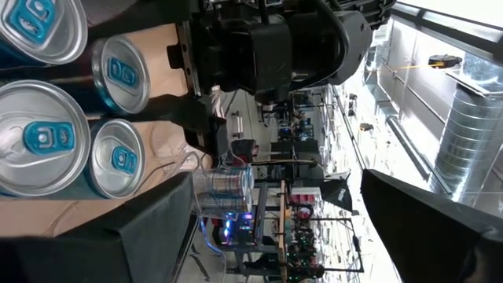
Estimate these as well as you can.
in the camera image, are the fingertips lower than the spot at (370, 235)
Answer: no
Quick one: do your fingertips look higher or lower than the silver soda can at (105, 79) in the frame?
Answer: lower
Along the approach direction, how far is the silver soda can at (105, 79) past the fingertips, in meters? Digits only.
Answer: 0.06
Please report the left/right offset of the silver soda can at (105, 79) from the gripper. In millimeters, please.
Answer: left: 99
